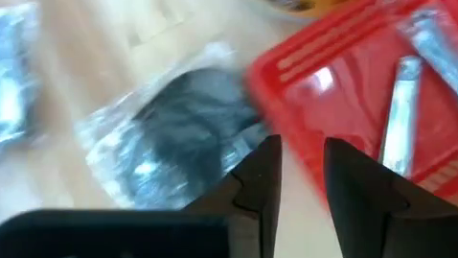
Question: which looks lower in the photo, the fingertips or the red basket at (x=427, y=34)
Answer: In the photo, the fingertips appear lower than the red basket at (x=427, y=34).

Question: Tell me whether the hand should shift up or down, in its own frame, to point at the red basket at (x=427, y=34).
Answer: The gripper should go up.

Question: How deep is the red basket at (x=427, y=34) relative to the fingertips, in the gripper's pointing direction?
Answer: Around 3.7 in to go.

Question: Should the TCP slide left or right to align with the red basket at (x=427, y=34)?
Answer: It's right for the red basket at (x=427, y=34).

